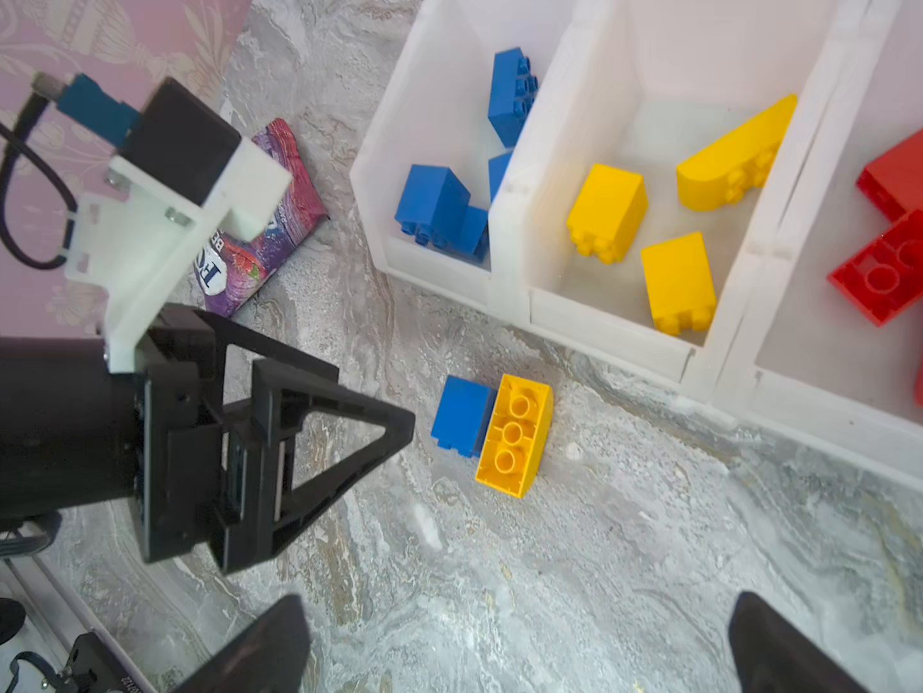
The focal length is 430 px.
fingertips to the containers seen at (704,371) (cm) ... 15.3
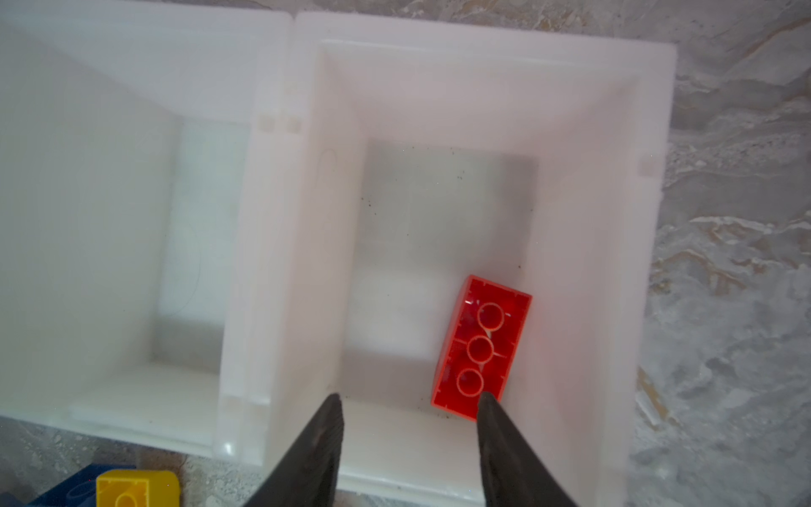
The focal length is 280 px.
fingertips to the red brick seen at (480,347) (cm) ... 6.1
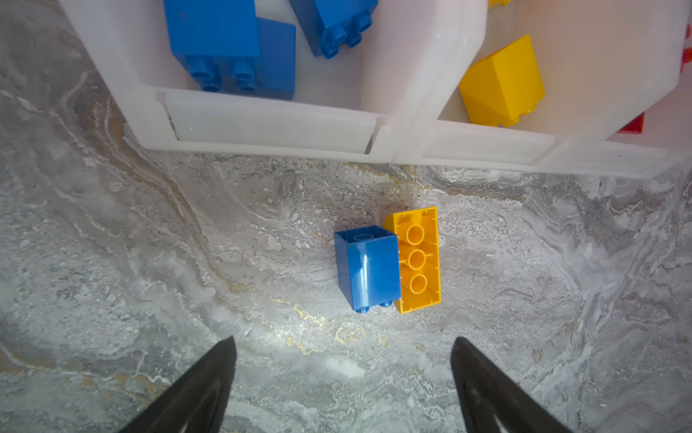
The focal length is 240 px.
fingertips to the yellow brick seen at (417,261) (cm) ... 8.8
